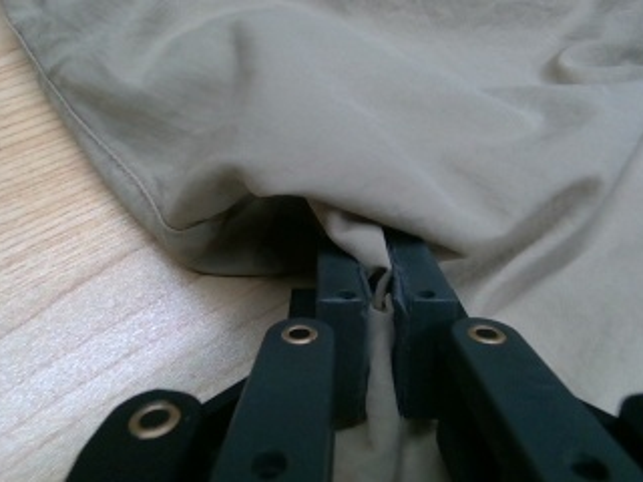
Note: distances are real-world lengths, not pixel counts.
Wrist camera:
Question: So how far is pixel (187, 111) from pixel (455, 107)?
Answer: 8.0 centimeters.

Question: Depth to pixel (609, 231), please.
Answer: 12.1 centimeters.

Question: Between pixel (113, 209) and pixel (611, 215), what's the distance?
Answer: 13.6 centimeters.

